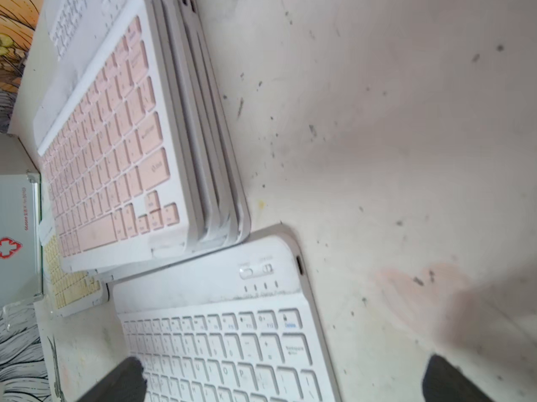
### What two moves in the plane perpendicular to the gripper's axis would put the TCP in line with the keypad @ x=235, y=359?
left 3.2 centimetres, then down 8.0 centimetres

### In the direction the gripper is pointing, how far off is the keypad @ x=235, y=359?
6.4 centimetres

